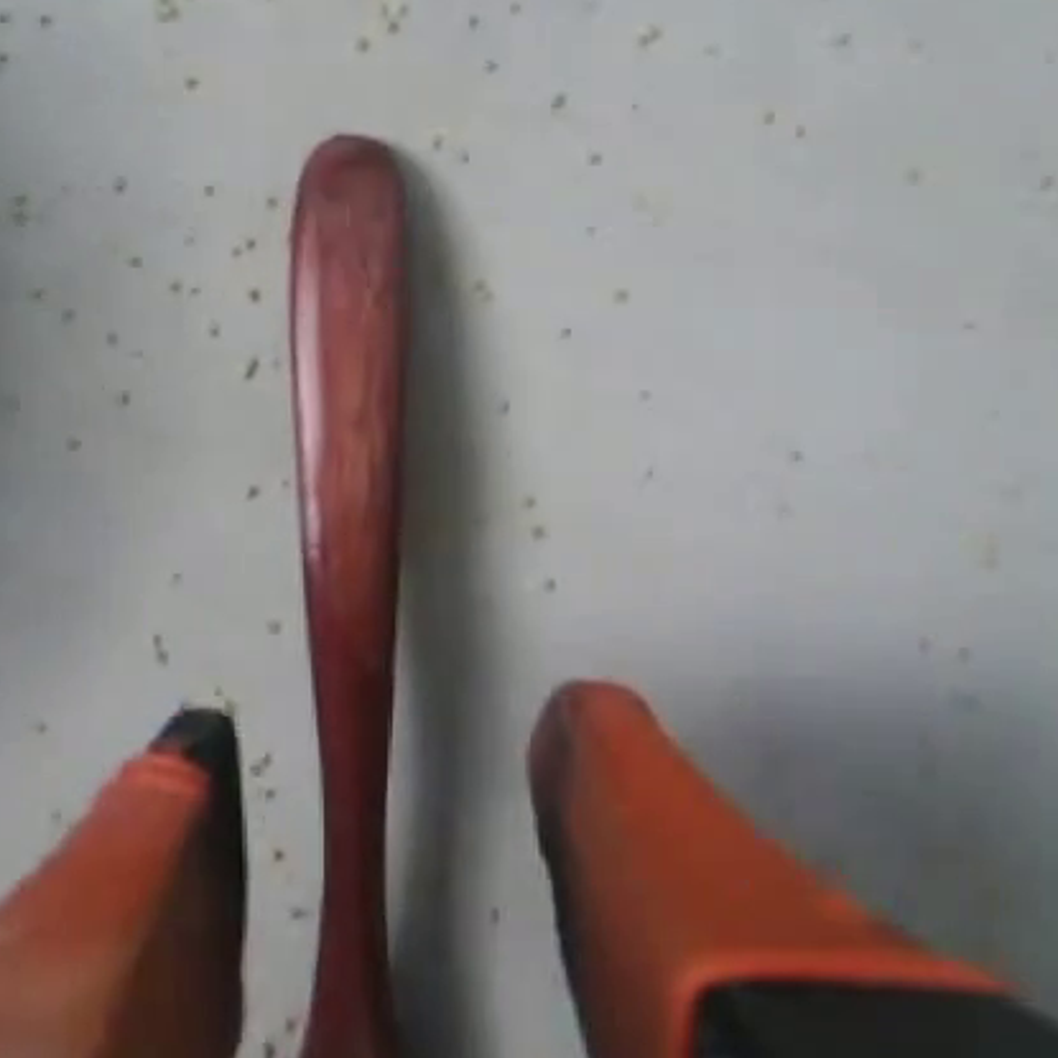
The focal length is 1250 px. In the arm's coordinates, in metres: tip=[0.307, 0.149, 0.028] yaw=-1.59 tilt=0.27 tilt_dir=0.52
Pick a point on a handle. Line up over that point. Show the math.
Handle: at (345, 539)
Spot straight below the gripper: (436, 682)
Offset right in the image ~ -0.010 m
Offset up in the image ~ 0.021 m
Image right, in the arm's axes = (cos(yaw), sin(yaw)) = (cos(-1.59), sin(-1.59)) = (-0.019, -1.000)
Image up, in the arm's axes = (-sin(yaw), cos(yaw)) = (1.000, -0.019)
Move = offset right * image right + offset up * image up = -0.010 * (-0.019, -1.000) + 0.021 * (1.000, -0.019) = (0.021, 0.010) m
New position = tip + move = (0.307, 0.149) + (0.021, 0.010) = (0.328, 0.159) m
Length of the move = sqrt(0.021**2 + 0.010**2) = 0.023 m
Already lined up (within 0.02 m)? 0.023 >= 0.02, so no
